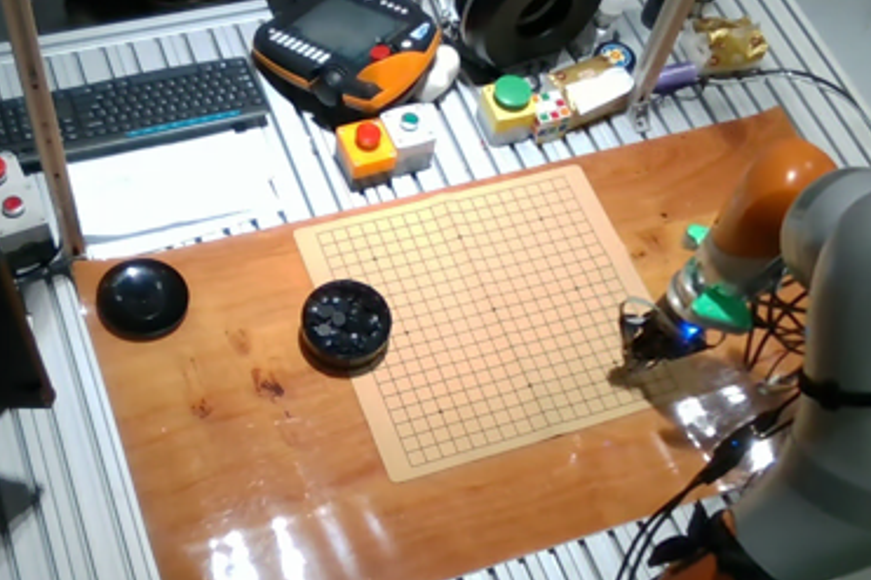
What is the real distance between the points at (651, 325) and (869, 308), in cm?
61.9
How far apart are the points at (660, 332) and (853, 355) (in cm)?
60.7
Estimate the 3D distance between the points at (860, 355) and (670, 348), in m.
0.636
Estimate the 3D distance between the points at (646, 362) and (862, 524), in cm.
65.3
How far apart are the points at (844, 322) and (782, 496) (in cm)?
17.1
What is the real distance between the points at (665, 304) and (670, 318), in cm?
2.1
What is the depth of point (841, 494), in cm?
89.3
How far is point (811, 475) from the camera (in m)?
0.910
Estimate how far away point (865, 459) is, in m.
0.875
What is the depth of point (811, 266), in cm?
101.9
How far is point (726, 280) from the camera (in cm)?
128.8
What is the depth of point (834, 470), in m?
0.893
